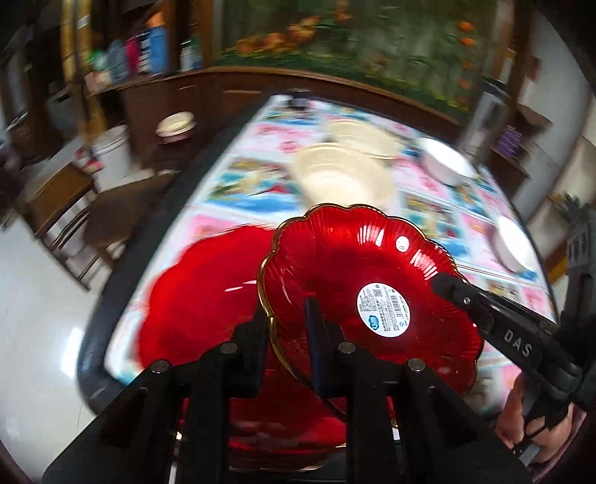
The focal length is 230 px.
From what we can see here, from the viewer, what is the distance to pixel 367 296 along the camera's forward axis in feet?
0.513

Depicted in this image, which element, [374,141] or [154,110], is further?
[154,110]

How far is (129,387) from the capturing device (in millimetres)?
52

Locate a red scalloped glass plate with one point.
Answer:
[373,261]

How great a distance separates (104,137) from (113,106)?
32.0 centimetres

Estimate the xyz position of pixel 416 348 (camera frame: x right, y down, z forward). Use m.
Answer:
(0.091, 0.073, 0.130)

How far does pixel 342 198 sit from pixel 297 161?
0.085m

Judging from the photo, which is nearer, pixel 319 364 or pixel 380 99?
pixel 319 364

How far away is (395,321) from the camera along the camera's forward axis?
0.144 m

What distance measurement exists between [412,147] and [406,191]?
0.768ft

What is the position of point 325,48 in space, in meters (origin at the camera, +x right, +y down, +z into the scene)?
(0.219, -1.115, 0.945)

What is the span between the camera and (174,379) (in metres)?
0.064

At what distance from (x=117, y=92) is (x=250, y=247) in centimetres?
202.1

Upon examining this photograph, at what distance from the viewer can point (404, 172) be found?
0.400 meters

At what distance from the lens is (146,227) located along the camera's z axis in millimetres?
250

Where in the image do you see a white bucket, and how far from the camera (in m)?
[112, 153], 1.245 m

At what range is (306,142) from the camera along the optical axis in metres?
0.419

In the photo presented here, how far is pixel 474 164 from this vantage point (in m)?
0.478

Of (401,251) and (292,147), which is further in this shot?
(292,147)
